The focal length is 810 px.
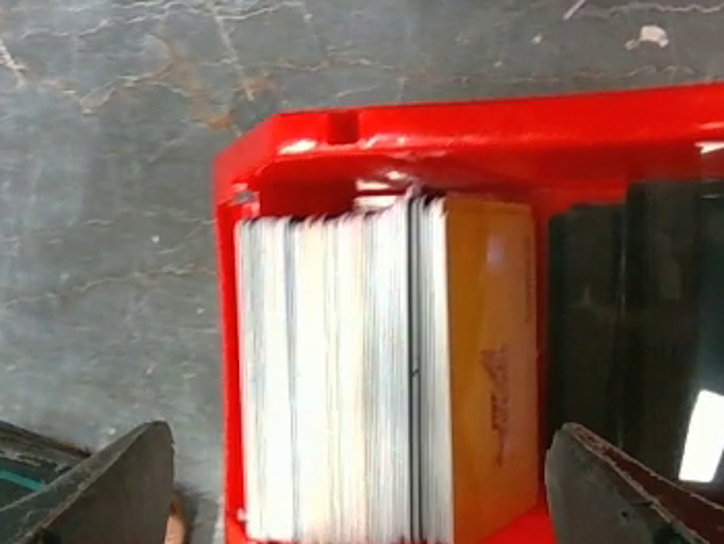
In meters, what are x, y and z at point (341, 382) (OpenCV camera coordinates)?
(-0.005, 0.028, 0.201)

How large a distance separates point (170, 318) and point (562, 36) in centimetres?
15.4

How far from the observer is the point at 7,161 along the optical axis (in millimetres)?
296

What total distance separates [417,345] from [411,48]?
10.3 cm

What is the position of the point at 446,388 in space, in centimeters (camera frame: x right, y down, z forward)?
(2.0, 2.8, 19.2)

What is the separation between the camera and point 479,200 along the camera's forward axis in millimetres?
207

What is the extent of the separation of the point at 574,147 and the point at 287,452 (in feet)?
0.335

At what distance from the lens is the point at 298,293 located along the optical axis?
0.205 meters

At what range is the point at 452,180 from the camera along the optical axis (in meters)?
0.210

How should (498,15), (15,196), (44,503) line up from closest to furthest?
(44,503), (498,15), (15,196)

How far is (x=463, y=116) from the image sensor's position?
0.178 meters

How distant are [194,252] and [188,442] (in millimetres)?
65

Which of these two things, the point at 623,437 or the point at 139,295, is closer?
the point at 623,437

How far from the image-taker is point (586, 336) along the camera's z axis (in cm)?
23.3

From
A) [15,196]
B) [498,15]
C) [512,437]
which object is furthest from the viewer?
[15,196]

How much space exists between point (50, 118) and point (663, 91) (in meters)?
0.211

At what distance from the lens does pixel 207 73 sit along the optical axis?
27.2cm

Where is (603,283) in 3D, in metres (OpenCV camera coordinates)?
(0.069, 0.004, 0.233)

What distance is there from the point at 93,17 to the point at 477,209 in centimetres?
16.1

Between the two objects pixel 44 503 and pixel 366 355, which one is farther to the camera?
pixel 366 355

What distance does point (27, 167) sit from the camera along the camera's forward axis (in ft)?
0.962

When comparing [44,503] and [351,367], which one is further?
[351,367]

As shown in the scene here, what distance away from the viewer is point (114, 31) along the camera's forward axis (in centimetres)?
28.2
